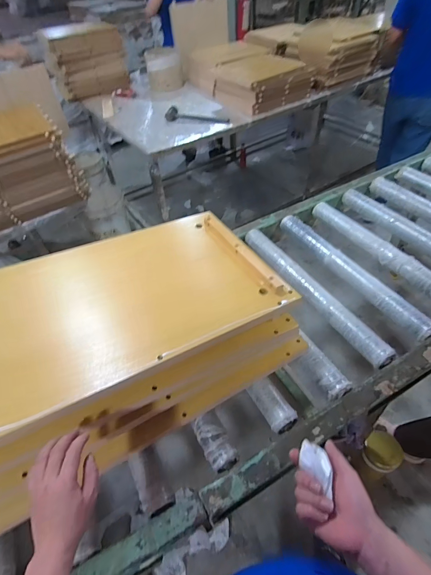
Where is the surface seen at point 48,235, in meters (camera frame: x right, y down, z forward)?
(-1.190, -0.367, 2.263)

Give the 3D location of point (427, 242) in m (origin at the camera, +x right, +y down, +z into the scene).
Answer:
(0.682, -0.143, 1.023)

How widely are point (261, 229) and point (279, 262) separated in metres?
0.187

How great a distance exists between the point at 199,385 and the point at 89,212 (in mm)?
1627

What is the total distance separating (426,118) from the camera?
67.98 inches

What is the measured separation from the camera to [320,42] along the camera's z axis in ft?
5.477

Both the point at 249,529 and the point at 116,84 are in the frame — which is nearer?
the point at 249,529

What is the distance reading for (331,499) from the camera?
1.355ft

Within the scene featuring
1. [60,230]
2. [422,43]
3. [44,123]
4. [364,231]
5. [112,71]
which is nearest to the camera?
[364,231]

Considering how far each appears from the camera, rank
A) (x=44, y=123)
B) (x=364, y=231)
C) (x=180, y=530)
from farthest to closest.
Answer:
(x=44, y=123), (x=364, y=231), (x=180, y=530)

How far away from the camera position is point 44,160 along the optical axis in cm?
118.5

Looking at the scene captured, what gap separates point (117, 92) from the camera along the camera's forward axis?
77.22 inches

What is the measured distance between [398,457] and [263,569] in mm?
955

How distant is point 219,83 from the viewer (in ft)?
5.705

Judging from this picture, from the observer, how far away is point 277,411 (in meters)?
0.691

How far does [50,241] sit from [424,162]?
7.531 feet

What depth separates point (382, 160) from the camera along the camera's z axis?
2.058m

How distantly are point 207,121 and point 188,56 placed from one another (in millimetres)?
741

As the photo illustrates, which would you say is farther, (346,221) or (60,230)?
(60,230)

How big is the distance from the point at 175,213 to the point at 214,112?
98.1 cm

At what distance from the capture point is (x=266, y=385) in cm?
73.3

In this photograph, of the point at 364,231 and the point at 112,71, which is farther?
the point at 112,71

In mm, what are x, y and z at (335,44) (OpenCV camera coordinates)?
(599, -1215, 1591)
